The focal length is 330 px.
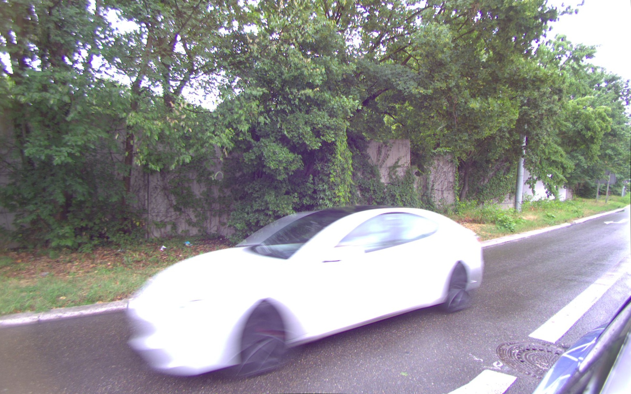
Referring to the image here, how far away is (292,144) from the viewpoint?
746cm

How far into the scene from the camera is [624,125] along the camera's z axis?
1123 inches

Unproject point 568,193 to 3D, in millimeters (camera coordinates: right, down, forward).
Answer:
(25005, 42, 31730)

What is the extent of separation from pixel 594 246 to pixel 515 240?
1.93 m

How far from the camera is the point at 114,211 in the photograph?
7.74 m

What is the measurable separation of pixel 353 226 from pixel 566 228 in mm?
14719

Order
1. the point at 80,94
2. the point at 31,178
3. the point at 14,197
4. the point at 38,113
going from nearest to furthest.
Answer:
the point at 80,94 < the point at 38,113 < the point at 31,178 < the point at 14,197

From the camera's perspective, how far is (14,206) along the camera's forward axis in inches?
309

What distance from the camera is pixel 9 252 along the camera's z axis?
682 centimetres

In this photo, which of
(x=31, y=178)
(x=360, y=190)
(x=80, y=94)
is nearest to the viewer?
(x=80, y=94)

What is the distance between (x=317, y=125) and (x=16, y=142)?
5337mm

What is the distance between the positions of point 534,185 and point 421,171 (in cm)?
1299

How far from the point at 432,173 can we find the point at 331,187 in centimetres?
931

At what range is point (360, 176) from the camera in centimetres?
1153

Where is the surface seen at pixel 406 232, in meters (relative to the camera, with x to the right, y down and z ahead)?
(1.43, 0.57, 4.88)

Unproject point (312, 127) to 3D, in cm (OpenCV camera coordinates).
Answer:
(3, -140, 719)

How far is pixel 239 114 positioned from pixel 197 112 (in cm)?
141

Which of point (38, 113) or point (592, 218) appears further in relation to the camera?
point (592, 218)

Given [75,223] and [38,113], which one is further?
[75,223]

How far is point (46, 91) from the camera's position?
4.59 metres

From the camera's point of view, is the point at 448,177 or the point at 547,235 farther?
the point at 448,177

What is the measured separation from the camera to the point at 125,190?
7939mm

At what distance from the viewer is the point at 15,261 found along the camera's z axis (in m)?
6.19
